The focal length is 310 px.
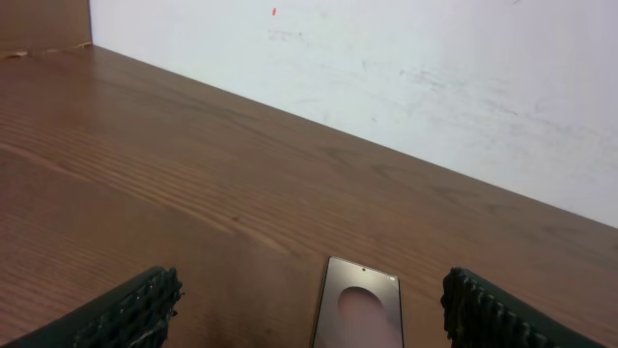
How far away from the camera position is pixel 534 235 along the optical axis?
0.489m

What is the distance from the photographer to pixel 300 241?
33.9 centimetres

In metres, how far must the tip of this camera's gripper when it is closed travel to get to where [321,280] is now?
0.219

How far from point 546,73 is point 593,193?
269mm

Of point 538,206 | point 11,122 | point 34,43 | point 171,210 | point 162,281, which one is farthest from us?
point 538,206

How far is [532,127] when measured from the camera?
0.545 meters

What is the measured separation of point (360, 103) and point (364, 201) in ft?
0.718

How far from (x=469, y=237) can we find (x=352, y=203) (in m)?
0.172

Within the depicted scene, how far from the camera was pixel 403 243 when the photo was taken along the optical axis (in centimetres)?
38.5

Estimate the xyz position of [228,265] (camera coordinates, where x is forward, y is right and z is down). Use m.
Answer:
(0.288, -0.076, 0.084)

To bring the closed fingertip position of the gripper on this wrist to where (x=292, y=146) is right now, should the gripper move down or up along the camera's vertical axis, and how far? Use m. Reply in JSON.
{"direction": "up", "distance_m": 0.079}

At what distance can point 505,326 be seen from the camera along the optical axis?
0.225 feet

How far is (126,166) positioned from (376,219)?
308 mm

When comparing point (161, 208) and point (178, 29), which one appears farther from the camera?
point (178, 29)

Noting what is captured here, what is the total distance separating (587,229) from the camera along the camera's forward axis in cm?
56.3

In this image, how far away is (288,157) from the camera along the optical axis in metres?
0.477

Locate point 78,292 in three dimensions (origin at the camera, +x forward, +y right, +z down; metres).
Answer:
(0.231, -0.174, 0.088)

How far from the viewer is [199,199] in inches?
13.71

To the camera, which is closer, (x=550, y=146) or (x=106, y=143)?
(x=106, y=143)

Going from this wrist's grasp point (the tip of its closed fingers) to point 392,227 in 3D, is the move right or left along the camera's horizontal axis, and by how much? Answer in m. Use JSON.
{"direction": "right", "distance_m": 0.106}

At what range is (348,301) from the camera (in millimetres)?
288

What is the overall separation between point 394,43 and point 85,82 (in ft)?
1.641

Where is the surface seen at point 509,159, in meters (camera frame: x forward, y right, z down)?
(0.580, 0.369, -0.029)

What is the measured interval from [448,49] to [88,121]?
542mm

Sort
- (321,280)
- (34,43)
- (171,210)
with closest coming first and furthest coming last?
(321,280), (171,210), (34,43)

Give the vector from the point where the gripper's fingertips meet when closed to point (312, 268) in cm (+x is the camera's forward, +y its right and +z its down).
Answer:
(21.8, 0.2, 6.0)

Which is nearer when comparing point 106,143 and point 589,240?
point 106,143
